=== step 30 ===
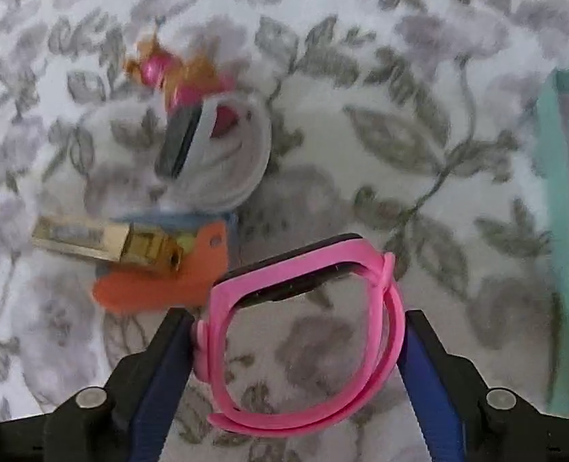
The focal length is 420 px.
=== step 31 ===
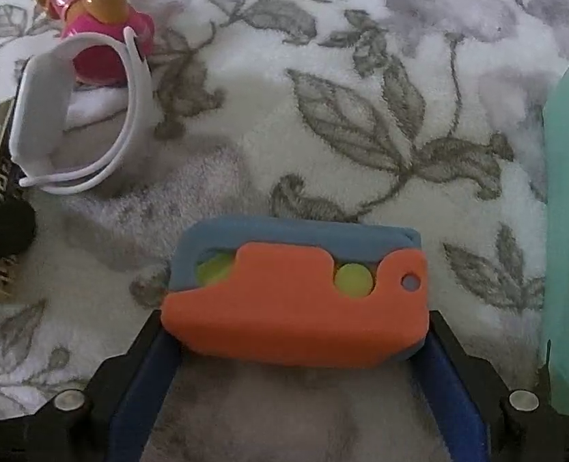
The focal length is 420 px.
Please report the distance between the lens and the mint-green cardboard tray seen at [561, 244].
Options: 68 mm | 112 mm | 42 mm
112 mm
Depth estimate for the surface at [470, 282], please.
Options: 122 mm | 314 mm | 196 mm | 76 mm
122 mm
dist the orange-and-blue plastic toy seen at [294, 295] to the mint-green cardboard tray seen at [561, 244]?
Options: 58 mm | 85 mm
85 mm
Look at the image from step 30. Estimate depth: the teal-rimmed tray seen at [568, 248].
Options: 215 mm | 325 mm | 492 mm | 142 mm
142 mm
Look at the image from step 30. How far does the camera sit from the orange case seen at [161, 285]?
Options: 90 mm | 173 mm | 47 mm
173 mm
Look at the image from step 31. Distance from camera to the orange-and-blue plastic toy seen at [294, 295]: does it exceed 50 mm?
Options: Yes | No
Yes
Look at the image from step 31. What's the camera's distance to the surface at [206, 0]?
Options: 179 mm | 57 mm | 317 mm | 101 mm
179 mm
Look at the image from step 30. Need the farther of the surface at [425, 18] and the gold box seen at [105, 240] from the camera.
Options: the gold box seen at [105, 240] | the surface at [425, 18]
the surface at [425, 18]
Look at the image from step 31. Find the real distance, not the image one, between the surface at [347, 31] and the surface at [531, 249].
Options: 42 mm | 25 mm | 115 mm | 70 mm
115 mm
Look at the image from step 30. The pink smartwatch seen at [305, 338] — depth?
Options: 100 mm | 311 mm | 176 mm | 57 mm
176 mm
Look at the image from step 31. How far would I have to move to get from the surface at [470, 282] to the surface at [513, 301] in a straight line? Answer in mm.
16 mm
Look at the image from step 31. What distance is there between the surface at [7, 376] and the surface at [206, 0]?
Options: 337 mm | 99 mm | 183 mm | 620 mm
183 mm
